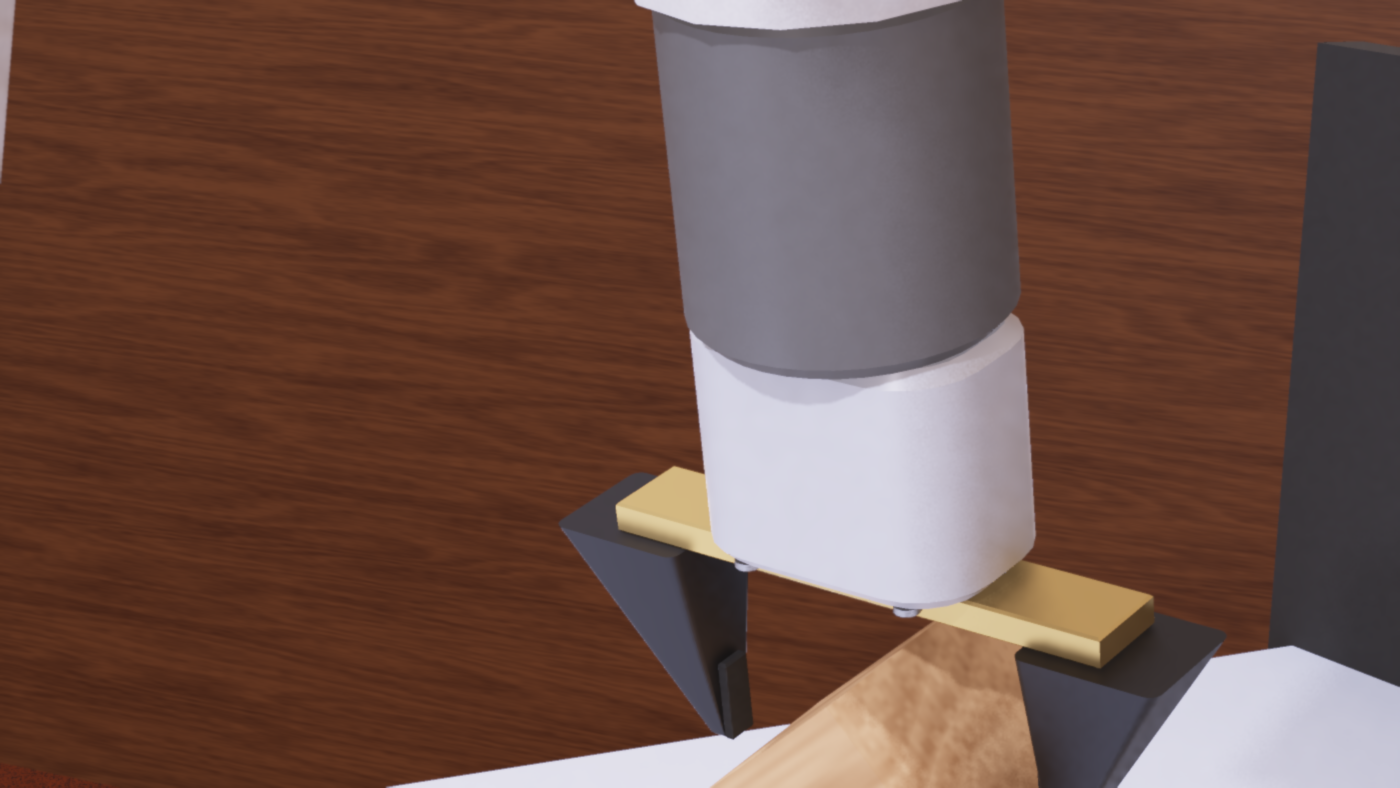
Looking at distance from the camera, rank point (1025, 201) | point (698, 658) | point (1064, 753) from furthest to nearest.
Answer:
point (1025, 201) → point (698, 658) → point (1064, 753)

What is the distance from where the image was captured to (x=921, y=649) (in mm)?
573

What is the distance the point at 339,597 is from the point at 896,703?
2.938 metres

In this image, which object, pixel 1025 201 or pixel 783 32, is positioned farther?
pixel 1025 201

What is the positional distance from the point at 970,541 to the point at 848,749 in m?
0.045

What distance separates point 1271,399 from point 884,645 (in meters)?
0.473

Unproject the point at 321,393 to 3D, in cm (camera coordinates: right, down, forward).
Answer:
(-40.2, -0.1, 343.2)

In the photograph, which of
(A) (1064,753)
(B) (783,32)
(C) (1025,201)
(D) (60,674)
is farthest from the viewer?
(D) (60,674)

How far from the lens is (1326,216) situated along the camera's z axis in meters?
1.085

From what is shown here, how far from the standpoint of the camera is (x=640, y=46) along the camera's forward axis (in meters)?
3.205

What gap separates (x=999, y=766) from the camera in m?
0.570

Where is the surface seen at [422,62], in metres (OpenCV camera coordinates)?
(-0.284, -0.339, 3.311)

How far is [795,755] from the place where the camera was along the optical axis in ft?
1.853

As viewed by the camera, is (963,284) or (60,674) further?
(60,674)

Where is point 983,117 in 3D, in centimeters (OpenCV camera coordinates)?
(4.5, -4.4, 51.5)

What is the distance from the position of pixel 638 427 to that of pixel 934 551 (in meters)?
2.745

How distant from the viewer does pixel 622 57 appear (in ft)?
10.550

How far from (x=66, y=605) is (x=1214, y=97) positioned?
1.442 metres

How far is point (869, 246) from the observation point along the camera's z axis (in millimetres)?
511

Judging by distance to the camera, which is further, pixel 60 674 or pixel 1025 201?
pixel 60 674

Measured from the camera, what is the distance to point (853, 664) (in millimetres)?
3227

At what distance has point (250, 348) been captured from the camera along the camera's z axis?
3459 millimetres

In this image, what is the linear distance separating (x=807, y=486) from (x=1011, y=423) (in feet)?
0.117
